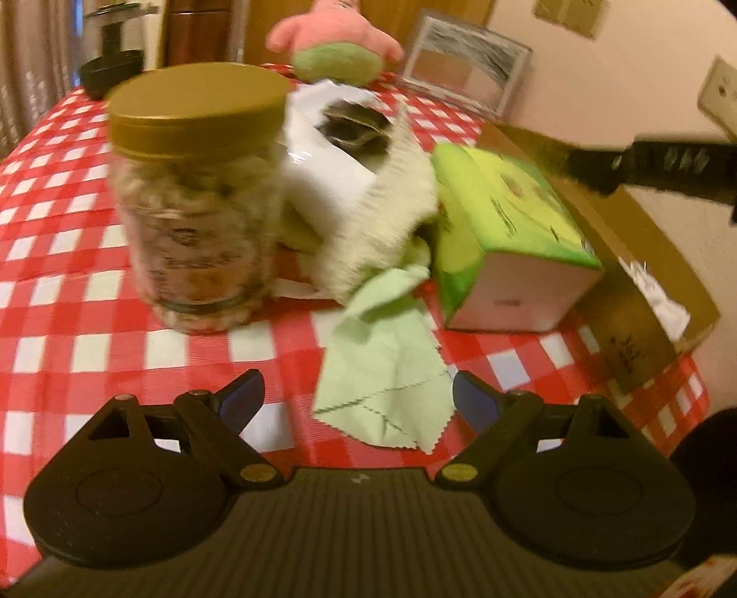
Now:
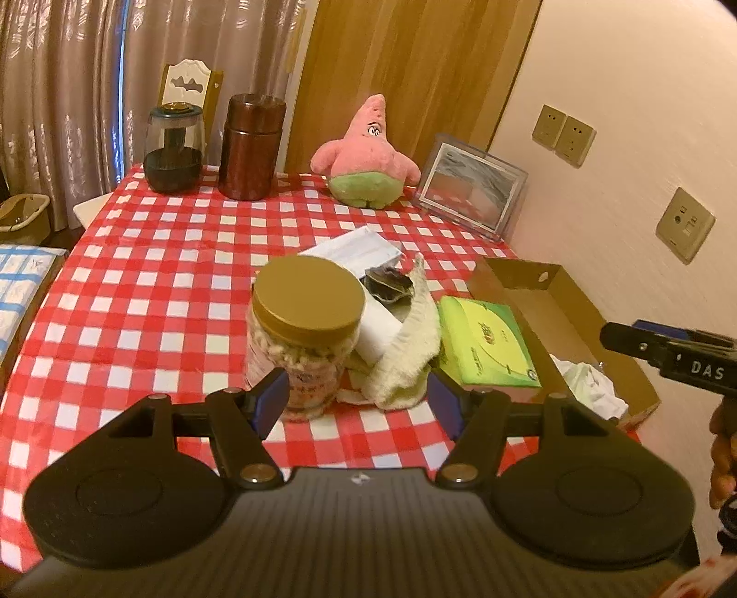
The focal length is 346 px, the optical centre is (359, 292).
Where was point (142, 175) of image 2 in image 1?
[81, 90]
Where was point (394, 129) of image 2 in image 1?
[370, 10]
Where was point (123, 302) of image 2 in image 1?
[27, 209]
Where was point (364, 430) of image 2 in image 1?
[317, 342]
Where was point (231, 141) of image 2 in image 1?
[172, 29]
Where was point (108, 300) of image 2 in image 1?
[13, 211]
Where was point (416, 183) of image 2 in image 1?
[399, 62]
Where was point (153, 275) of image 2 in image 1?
[66, 174]
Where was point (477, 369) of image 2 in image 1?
[506, 226]
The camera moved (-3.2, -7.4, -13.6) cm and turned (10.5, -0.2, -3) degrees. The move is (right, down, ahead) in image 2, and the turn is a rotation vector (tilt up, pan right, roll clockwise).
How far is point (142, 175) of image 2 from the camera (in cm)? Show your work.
Match in image 1: (81, 90)
Lens distortion: too large to triangulate
Depth ≈ 60.1 cm
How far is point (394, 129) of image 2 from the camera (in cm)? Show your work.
Match in image 1: (370, 10)
Lens distortion: too large to triangulate
Depth ≈ 74.1 cm
